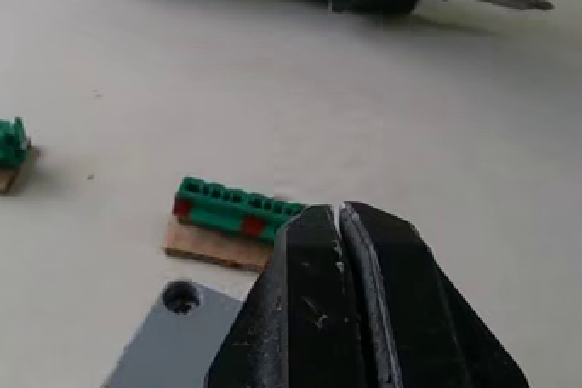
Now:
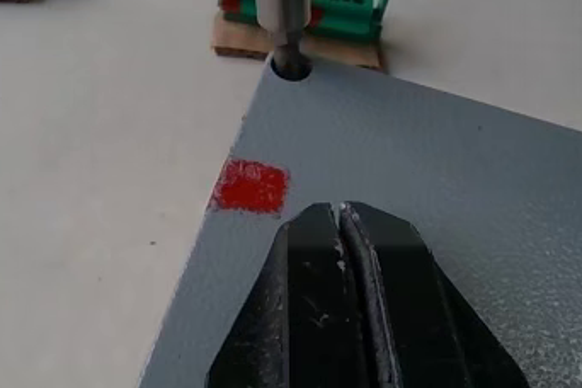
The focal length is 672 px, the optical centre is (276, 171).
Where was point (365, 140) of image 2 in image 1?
hidden
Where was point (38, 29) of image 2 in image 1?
[7, 221]
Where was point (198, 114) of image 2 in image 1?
[136, 314]
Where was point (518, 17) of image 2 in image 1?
[462, 234]
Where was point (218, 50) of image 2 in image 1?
[167, 251]
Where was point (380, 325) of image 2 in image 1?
on the gripper
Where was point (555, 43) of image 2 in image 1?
[495, 261]
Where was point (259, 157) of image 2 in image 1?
out of view
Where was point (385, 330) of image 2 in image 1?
on the gripper
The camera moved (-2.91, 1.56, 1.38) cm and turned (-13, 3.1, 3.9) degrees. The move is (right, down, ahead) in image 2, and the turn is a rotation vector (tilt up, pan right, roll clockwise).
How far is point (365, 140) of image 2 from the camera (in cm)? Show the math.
In image 1: hidden, so can't triangulate
Estimated depth ≈ 11.6 cm
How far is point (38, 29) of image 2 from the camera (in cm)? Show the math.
In image 1: (7, 221)
Lens distortion: small
Corrected for the turn = (7, 221) rotated by (13, -3.1, -3.9) degrees = (-39, 87)
Disparity in x = -39 - 38 = -77 px
Pixels from centre = -39 - 276 = -315 px
Depth = (focal length · move right - pixels from centre · move ahead) / disparity = (672 · (-2.91) - (-315) · 1.38) / (-77) = (-1955.52 - (-434.7)) / (-77) = -1520.82 / (-77) = 19.8 cm
